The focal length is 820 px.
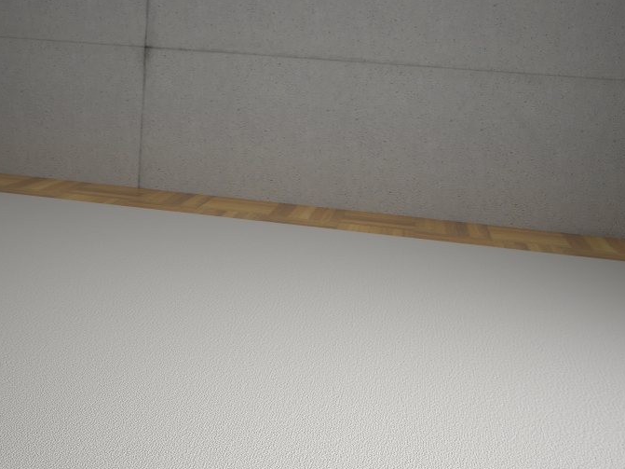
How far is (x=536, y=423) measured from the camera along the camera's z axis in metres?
2.83

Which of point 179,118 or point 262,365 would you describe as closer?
point 262,365

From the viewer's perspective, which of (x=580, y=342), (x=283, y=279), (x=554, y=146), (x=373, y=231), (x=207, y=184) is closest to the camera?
(x=580, y=342)

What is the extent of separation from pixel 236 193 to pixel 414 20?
1.82 m

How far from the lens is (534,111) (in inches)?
229

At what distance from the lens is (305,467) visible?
2391 mm

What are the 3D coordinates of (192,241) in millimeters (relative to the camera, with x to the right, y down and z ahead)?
(-704, 38, 4812)

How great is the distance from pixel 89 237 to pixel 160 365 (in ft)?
6.27

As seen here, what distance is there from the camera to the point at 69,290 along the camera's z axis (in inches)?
146

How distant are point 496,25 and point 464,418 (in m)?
3.64

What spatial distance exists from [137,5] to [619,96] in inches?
138

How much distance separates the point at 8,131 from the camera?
20.9 feet

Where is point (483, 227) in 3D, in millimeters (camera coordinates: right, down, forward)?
(1201, -60, 5934)

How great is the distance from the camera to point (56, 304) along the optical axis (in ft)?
11.5

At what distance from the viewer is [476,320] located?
384 cm

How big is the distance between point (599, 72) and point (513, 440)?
3.73m

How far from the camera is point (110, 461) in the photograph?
2308 millimetres

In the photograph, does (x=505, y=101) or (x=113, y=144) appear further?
(x=113, y=144)

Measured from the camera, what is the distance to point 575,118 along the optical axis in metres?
5.79

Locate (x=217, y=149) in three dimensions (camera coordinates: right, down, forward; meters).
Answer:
(-0.72, -0.64, 6.17)

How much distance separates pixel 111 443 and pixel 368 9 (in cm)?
418

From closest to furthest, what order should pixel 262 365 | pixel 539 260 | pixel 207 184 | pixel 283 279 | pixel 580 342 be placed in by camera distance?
pixel 262 365 → pixel 580 342 → pixel 283 279 → pixel 539 260 → pixel 207 184

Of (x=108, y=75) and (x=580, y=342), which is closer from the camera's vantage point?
(x=580, y=342)
